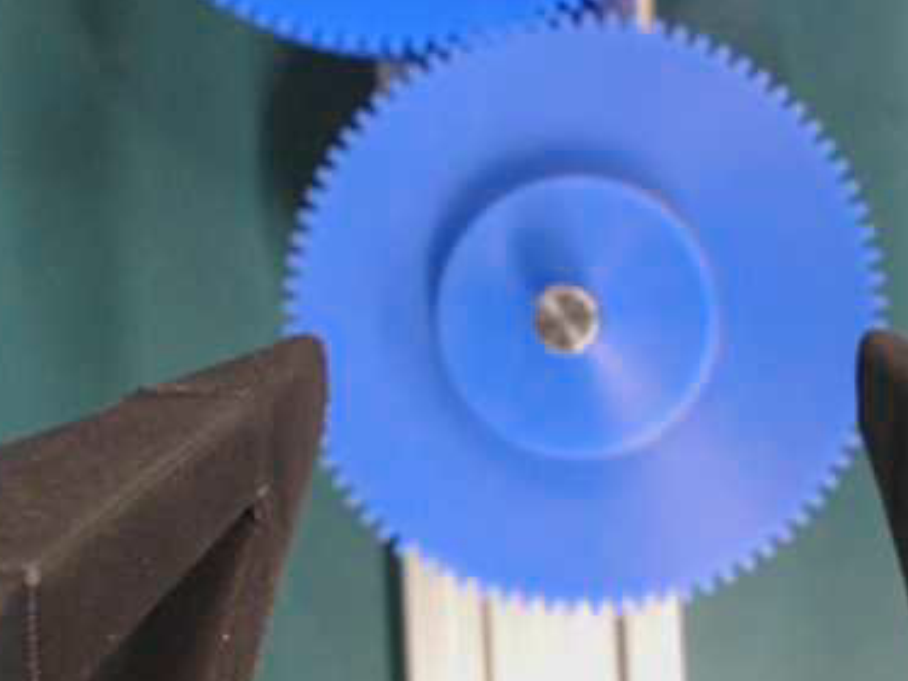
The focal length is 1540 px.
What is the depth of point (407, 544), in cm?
31.8
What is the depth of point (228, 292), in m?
0.373
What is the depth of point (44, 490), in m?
0.114
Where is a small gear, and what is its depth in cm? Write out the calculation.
Location: (589, 270)
Opposite edges: (513, 37), (671, 594)
Size in the image = √((671 - 513)² + (594 - 37)²) = 579 px
True size ≈ 11.8 cm
Depth = focal length · true size / size in the image = 1540 · 11.8 / 579 = 31.4 cm
